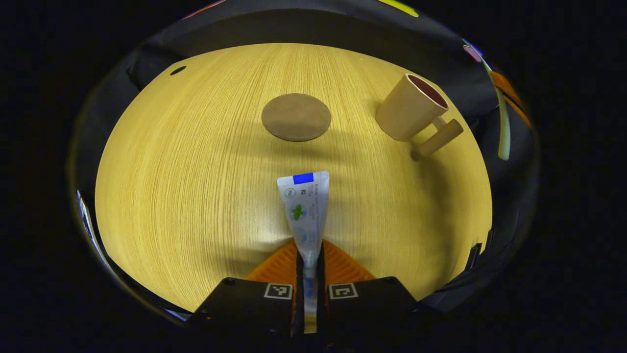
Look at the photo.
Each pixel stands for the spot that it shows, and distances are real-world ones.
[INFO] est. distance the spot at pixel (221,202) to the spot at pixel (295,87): 23 cm
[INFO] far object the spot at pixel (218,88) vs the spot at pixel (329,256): The spot at pixel (218,88)
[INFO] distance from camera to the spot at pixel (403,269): 17 cm
